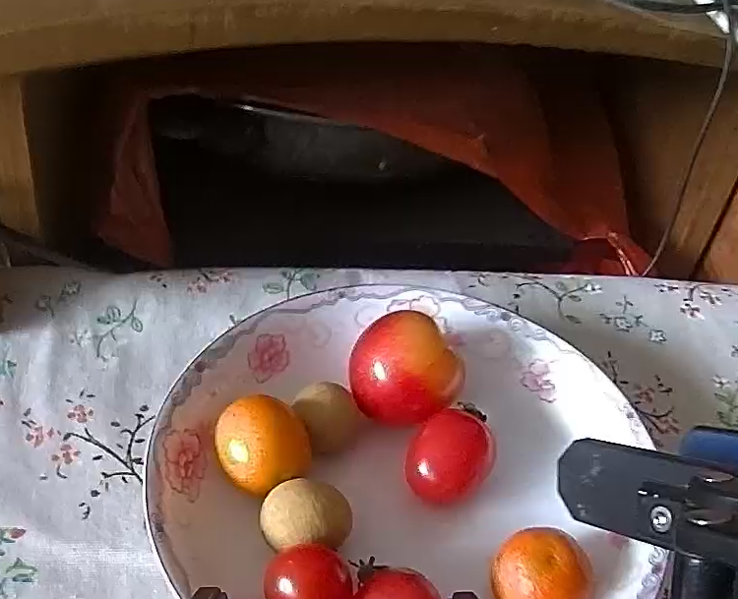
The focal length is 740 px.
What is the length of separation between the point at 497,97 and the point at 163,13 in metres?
0.23

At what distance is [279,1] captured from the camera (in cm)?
27.1

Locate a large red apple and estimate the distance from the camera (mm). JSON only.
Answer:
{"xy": [405, 368], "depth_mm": 265}

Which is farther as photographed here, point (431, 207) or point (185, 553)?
point (431, 207)

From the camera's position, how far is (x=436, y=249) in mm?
434

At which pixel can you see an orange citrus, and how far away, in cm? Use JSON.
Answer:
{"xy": [263, 445], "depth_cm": 24.0}

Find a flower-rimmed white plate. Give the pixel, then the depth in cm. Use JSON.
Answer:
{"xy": [581, 405], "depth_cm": 28.4}

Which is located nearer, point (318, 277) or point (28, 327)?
point (28, 327)

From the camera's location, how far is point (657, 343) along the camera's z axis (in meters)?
0.35

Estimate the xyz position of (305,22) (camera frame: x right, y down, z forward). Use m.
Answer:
(-0.024, -0.112, 0.279)

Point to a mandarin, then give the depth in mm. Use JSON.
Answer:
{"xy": [541, 577], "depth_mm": 213}

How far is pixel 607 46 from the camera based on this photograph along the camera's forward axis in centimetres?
32.1

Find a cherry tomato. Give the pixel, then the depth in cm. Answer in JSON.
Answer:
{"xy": [450, 456], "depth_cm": 25.1}

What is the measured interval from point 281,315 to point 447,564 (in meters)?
0.12

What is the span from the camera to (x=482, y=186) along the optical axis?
18.31 inches

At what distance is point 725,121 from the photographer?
1.433 feet

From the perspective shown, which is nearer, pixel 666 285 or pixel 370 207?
pixel 666 285

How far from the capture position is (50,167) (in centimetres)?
33.7

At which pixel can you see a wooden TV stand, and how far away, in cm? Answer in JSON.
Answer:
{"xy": [246, 22], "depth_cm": 27.1}

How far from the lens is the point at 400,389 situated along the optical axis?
265 mm

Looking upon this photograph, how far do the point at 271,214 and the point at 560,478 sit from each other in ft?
0.95

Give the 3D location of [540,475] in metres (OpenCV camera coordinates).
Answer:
(0.067, 0.067, 0.274)

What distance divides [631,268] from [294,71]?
0.23 metres
